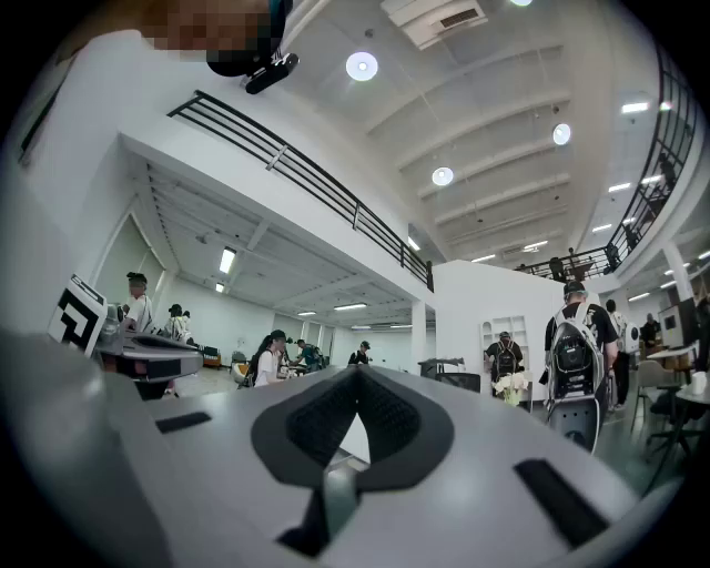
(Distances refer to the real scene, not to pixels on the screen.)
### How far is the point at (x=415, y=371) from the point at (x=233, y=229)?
About 431.8 centimeters

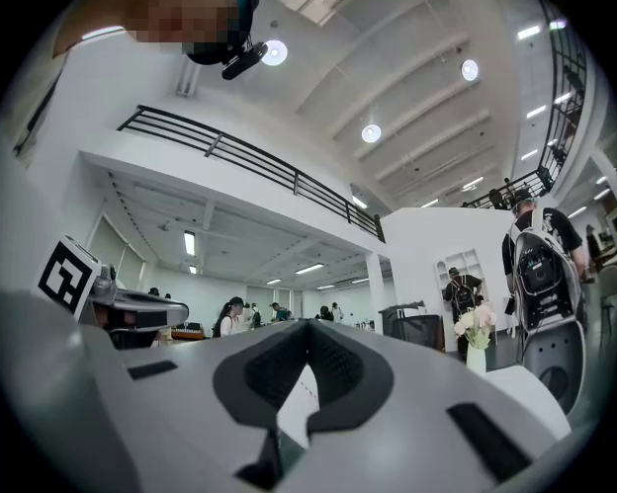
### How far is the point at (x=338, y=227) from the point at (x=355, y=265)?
About 305.7 centimeters

